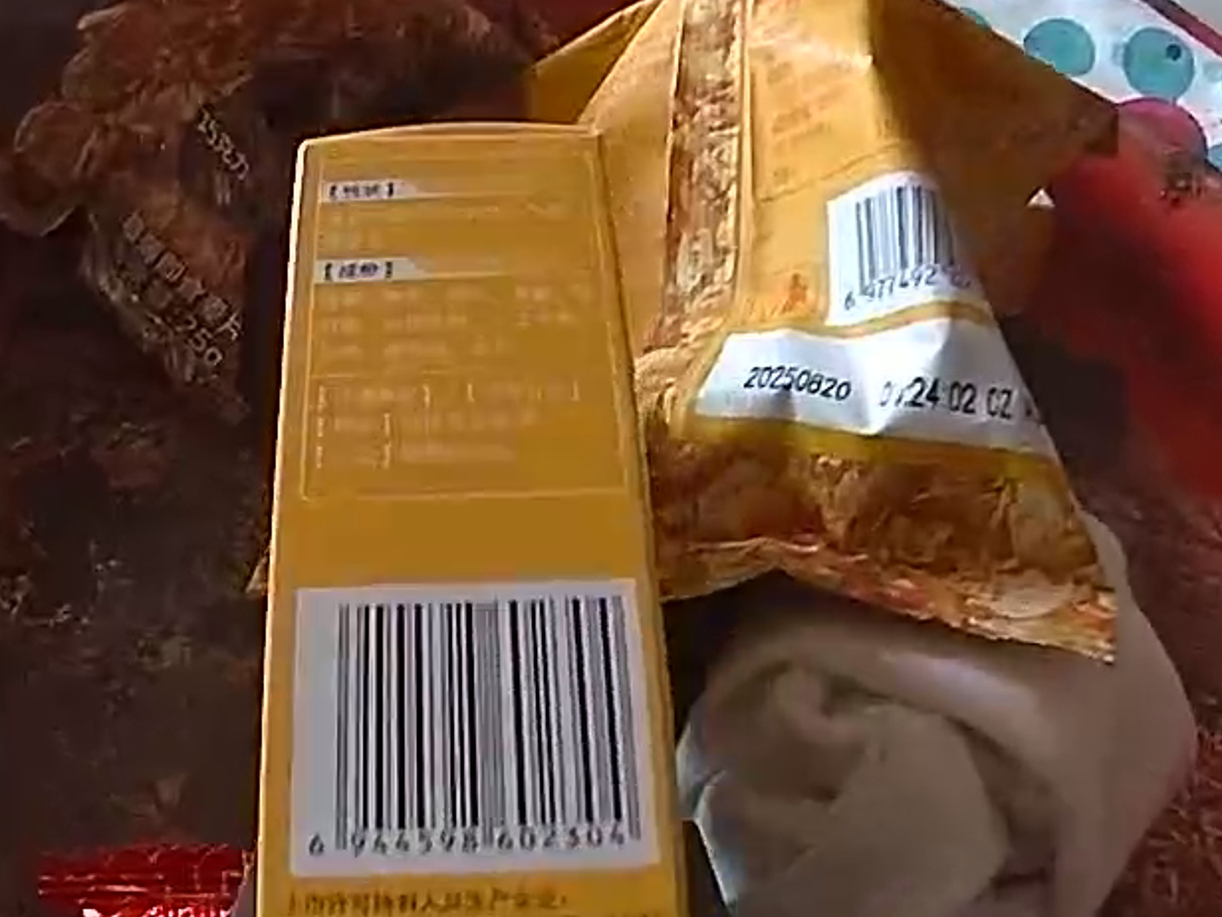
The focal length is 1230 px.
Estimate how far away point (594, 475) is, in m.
0.093
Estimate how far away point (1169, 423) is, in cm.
22.7
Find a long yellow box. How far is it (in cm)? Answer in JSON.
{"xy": [467, 878], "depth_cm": 8.0}
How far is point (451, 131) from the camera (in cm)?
10.9
